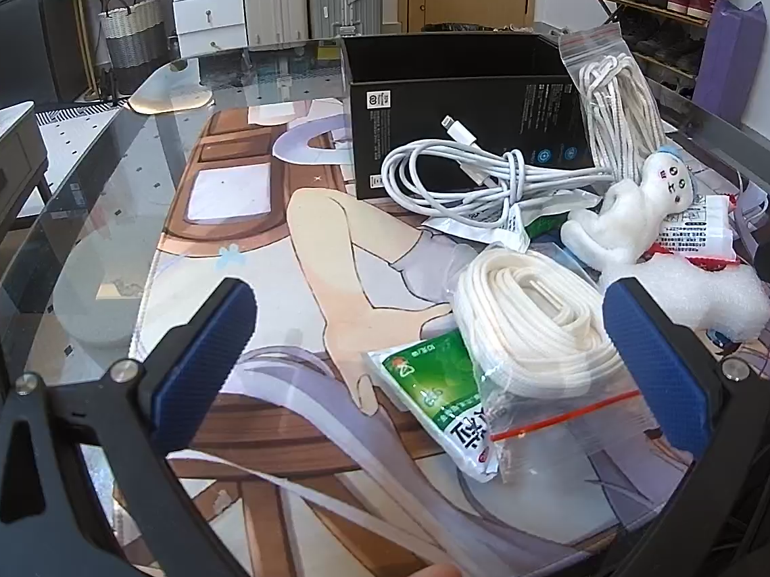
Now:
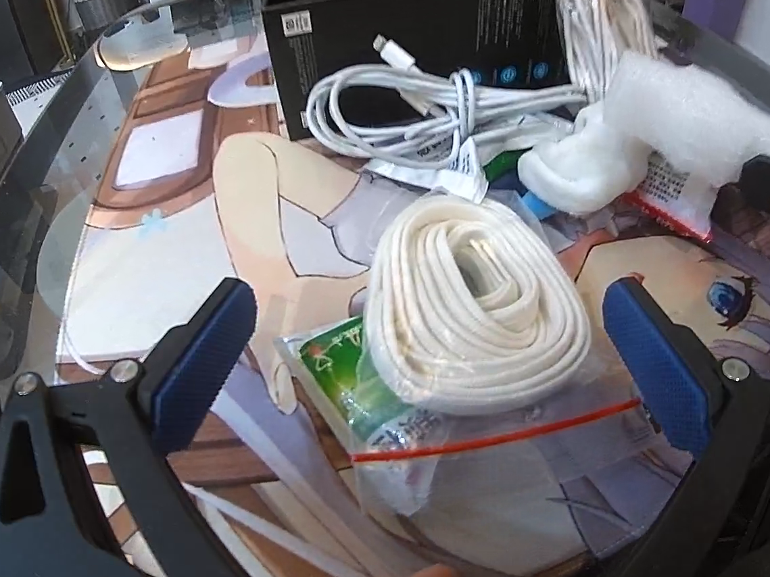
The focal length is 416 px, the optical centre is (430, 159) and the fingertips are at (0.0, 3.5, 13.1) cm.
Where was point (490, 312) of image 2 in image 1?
[562, 327]
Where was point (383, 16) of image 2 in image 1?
[449, 99]
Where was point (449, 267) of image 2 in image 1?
[523, 299]
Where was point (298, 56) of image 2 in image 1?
[375, 127]
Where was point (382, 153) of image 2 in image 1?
[451, 213]
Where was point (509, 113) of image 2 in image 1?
[551, 187]
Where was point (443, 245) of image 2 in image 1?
[513, 283]
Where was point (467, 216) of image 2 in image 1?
[523, 263]
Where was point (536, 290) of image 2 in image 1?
[589, 314]
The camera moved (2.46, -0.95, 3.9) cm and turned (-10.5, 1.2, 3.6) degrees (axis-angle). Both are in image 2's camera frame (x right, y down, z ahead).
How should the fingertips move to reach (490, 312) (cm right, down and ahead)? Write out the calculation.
Match in image 1: (562, 327)
Lens distortion: too large to triangulate
Depth ≈ 10.6 cm
Right of the camera ≈ 1.6 cm
Down from the camera ≈ 4.1 cm
From the fingertips = (right, down, depth) − fingertips = (1.6, 4.1, 10.6) − (0.0, 3.5, 13.1) = (1.6, 0.6, -2.5) cm
Would closing now pinch that exact spot? maybe
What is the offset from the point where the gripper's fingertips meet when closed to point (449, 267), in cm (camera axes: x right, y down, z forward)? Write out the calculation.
Match in image 1: (523, 299)
Lens distortion: too large to triangulate
Depth ≈ 11.8 cm
Right of the camera = (x − centre x) × depth ÷ focal length = (449 − 430) × 11.8 ÷ 416 = 0.5 cm
Down from the camera = (y − centre y) × depth ÷ focal length = (267 − 159) × 11.8 ÷ 416 = 3.1 cm
From the fingertips = (right, down, depth) − fingertips = (0.5, 3.1, 11.8) − (0.0, 3.5, 13.1) = (0.5, -0.4, -1.3) cm
Would closing now pinch that exact spot? yes
